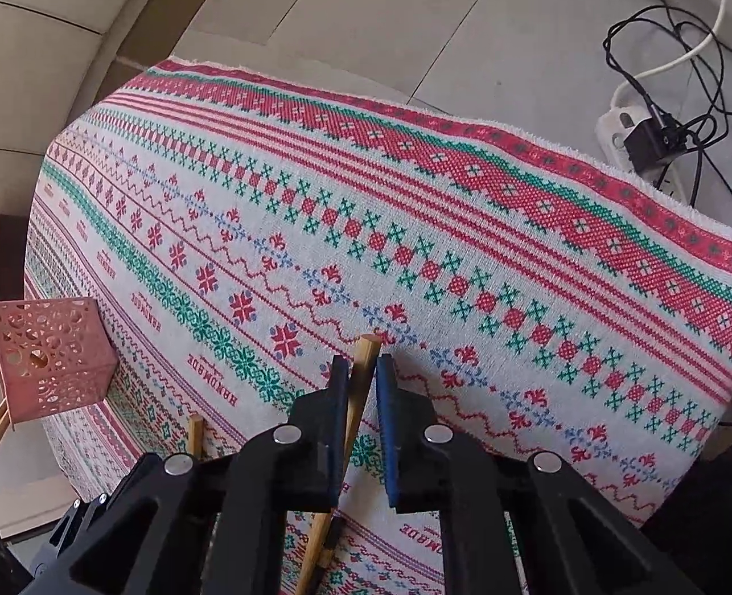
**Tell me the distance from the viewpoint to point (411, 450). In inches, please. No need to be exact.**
3 inches

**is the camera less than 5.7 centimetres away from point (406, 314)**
no

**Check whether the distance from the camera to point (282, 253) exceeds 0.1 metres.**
yes

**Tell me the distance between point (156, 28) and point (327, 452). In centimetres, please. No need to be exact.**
107 centimetres

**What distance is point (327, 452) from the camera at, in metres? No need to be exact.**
0.08 metres

